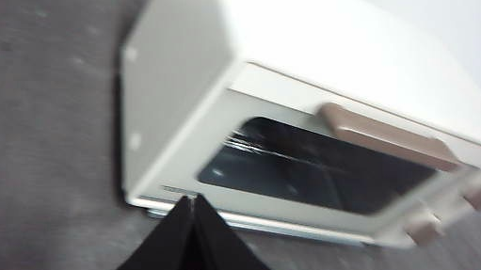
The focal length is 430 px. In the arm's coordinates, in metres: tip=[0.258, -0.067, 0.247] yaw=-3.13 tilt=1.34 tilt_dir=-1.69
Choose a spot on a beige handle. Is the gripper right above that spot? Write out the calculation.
Beige handle: at (352, 127)
Where the gripper would land: below the picture
Error right in the picture ≈ 0.136 m
Error up in the picture ≈ 0.144 m
Picture right, in the arm's axes = (cos(yaw), sin(yaw)) = (cos(-3.13), sin(-3.13)) = (-1.000, -0.012)
Picture up, in the arm's axes = (-sin(yaw), cos(yaw)) = (0.012, -1.000)
Move = error right * picture right + error up * picture up = 0.136 * (-1.000, -0.012) + 0.144 * (0.012, -1.000) = (-0.134, -0.146) m
Goal = tip + move = (0.258, -0.067) + (-0.134, -0.146) = (0.124, -0.213) m
Length of the move = sqrt((-0.134)^2 + (-0.146)^2) = 0.198 m
Lined up (within 0.02 m)? 0.198 >= 0.02, so no
